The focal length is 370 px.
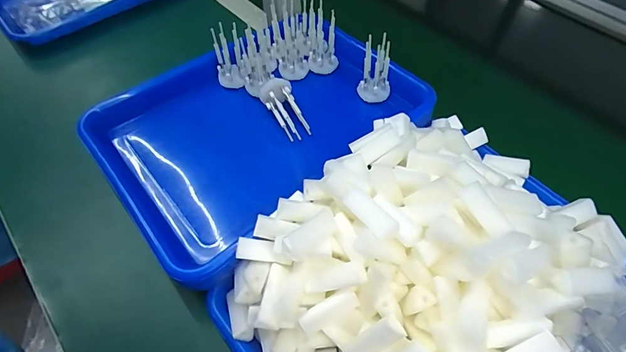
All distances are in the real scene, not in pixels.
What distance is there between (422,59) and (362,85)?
1.116 m

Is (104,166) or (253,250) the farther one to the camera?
(104,166)

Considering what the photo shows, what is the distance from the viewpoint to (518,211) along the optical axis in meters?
0.281

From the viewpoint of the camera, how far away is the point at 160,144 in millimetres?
468

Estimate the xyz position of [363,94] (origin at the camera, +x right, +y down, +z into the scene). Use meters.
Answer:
(0.062, -0.099, 0.441)

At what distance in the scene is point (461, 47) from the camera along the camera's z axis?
4.605ft

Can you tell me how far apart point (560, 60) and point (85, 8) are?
1.452 meters

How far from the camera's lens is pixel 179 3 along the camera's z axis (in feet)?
2.092

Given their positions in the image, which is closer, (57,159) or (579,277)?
(579,277)

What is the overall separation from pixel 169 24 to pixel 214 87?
0.217 meters

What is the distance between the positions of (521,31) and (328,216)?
1.395 meters

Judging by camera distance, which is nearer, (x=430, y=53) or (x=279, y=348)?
(x=279, y=348)

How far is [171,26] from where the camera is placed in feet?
1.978

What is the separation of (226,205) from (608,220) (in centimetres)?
43.1

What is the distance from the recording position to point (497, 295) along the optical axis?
256 mm

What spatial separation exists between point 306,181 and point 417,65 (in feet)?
4.188

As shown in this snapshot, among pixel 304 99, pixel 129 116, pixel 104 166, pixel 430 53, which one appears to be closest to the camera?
pixel 104 166

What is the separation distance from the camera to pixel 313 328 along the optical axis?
273mm

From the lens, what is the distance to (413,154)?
0.330 m

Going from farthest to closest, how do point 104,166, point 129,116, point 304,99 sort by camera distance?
point 304,99 > point 129,116 > point 104,166

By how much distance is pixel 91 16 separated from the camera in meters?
0.598

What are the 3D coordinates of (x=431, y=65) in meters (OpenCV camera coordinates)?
(0.473, -0.438, 1.432)

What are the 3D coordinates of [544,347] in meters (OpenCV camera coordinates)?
(0.152, 0.112, 0.236)
